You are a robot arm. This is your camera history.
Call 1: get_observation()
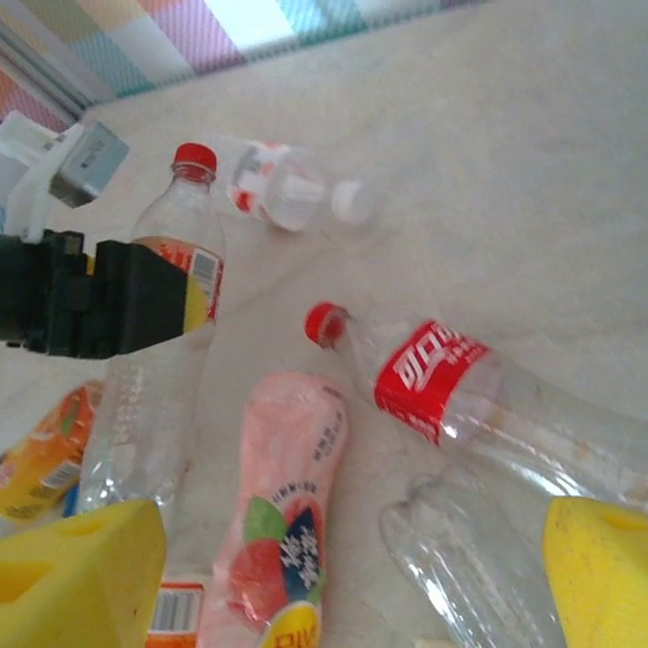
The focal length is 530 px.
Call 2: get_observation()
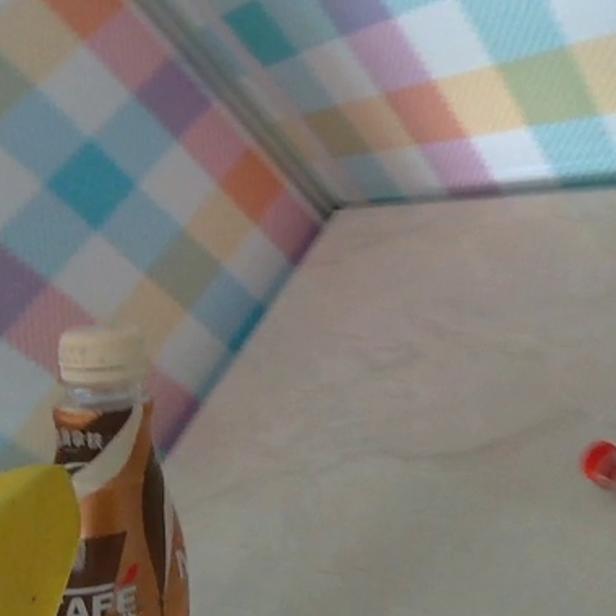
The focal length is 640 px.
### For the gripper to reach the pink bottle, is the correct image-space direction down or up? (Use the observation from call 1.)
Down

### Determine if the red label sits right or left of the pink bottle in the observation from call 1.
Right

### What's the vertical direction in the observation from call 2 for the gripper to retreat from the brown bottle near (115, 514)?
Up

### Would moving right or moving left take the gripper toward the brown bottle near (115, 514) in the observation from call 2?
Left

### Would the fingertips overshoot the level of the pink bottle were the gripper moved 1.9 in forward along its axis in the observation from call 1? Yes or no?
No

